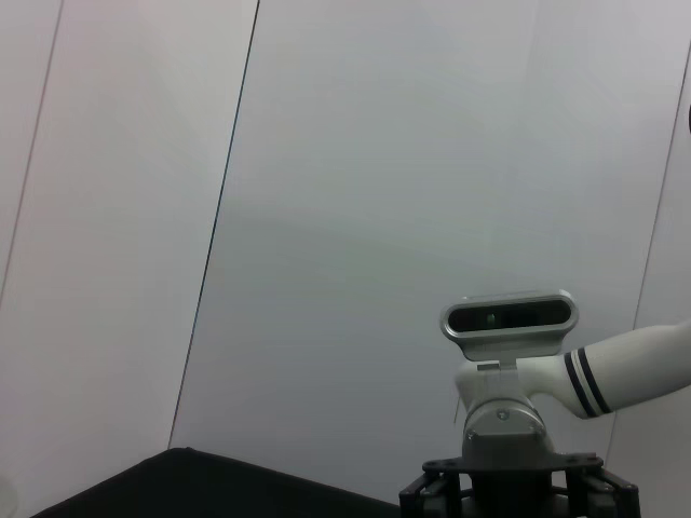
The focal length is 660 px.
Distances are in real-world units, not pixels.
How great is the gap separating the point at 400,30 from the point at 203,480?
65.0 cm

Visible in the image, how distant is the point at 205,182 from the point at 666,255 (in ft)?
2.024

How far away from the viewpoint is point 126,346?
2.553 ft

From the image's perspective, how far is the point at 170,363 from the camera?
0.873m

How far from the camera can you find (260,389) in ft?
2.965

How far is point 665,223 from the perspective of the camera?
88.0 centimetres

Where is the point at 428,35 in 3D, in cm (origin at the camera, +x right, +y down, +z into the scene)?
(12.2, -30.9, 90.1)

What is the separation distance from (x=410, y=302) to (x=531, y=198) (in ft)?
0.705

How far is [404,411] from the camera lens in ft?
2.927

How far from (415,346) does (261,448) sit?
25.1cm

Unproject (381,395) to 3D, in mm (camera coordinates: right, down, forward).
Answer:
(59, 182, 894)

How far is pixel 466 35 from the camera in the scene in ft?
2.946

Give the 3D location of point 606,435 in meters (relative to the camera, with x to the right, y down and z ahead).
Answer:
(0.354, 0.230, 0.877)

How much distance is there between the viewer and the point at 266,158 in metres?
0.907

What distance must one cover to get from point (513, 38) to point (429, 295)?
0.365m

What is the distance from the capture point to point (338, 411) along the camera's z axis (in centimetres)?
89.7

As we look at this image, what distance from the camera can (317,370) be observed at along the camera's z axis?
0.900 meters

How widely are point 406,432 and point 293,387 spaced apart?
165mm
